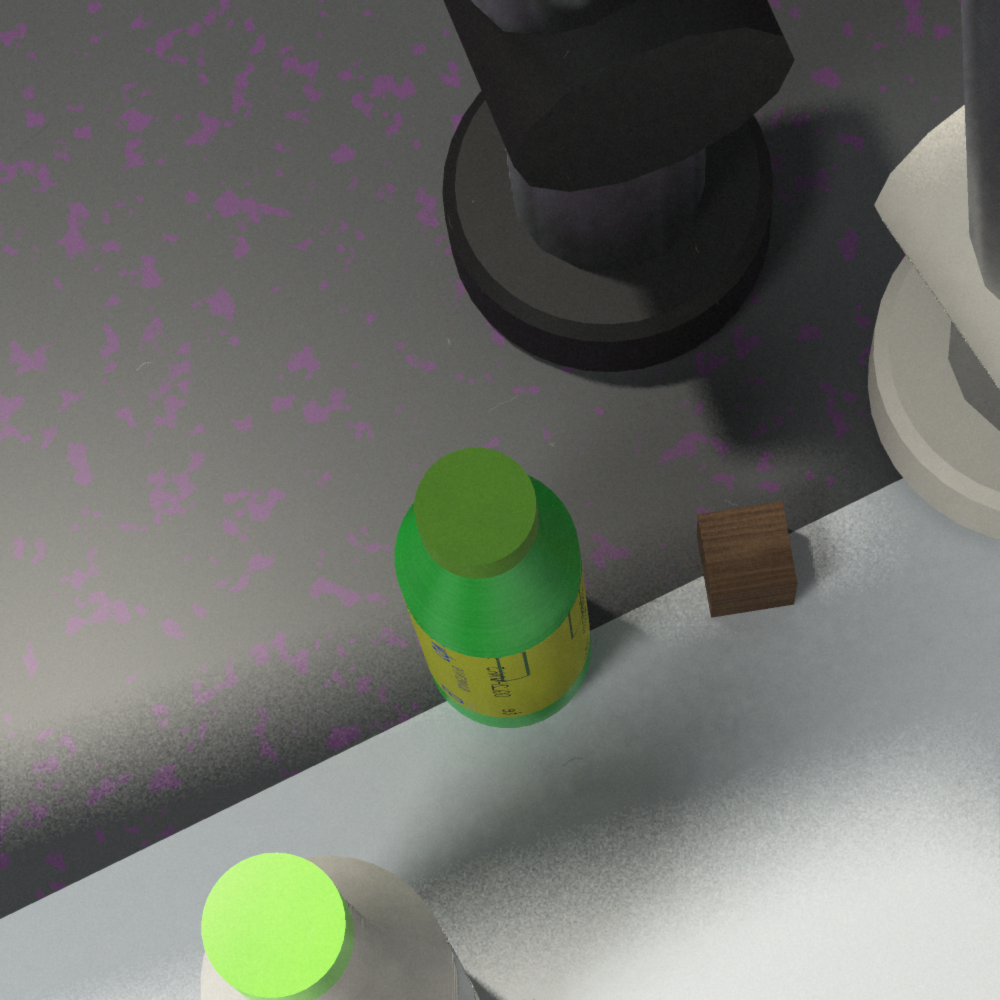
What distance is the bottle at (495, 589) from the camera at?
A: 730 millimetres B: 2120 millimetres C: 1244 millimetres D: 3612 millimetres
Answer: A
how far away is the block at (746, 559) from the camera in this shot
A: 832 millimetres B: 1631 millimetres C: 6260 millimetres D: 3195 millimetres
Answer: A
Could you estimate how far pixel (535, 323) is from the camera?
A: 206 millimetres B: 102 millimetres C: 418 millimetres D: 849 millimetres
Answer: D
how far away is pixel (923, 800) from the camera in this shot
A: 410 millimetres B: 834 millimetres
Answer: B
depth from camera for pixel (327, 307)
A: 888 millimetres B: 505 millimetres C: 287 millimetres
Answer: A
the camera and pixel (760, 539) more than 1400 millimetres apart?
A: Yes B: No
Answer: B
